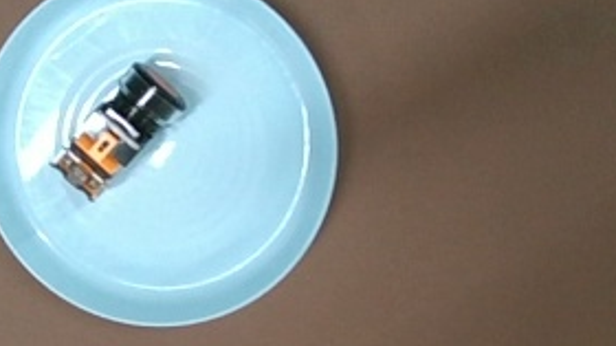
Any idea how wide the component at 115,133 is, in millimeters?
30
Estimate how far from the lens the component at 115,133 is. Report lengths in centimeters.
41.2
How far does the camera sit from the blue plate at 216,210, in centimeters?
45.0
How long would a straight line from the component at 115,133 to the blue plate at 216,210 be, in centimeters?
7.2
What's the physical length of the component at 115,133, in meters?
0.068
